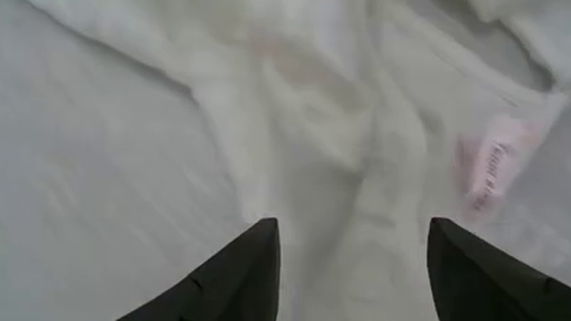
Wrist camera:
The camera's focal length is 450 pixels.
How far away from the viewer does the pink label at pixel 491,172 sit? Use cm.
16.4 cm
For this image, determine the depth of point 194,76. Use cm.
18.4 cm
Is point 106,170 farther from the camera than point 560,285, or is it the other way around?
point 106,170
